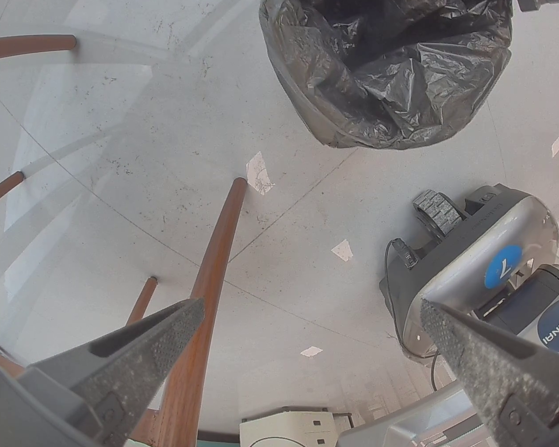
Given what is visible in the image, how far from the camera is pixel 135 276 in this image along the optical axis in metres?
0.573

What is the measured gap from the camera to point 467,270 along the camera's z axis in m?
0.336

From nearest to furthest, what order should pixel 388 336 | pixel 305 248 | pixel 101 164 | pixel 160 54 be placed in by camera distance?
pixel 160 54, pixel 101 164, pixel 305 248, pixel 388 336

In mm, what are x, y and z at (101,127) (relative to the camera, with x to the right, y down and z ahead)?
(-350, -171, 361)

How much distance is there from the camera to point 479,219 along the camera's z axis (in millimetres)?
344

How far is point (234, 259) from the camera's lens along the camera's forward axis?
1.856 feet

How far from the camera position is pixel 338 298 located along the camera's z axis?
696 millimetres

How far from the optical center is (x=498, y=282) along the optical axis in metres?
0.338

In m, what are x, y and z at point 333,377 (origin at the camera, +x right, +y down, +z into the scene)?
(0.269, 0.844, 1.118)

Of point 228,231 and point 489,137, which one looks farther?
point 489,137

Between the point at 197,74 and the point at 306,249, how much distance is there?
44.4cm

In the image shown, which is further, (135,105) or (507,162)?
(507,162)

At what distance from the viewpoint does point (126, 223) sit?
480 mm

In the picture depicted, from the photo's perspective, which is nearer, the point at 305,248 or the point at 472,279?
the point at 472,279

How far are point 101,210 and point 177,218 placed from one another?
18.6 centimetres

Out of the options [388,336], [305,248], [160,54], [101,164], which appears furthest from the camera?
[388,336]

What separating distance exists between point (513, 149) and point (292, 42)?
0.765 metres

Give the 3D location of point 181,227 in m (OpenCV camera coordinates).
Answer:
(-0.217, 0.012, 0.497)

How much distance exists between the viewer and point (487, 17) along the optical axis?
10.0cm

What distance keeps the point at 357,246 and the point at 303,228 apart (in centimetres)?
16.0

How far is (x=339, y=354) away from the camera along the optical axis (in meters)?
0.945

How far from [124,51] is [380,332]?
1175mm

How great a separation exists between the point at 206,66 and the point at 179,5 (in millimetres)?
119
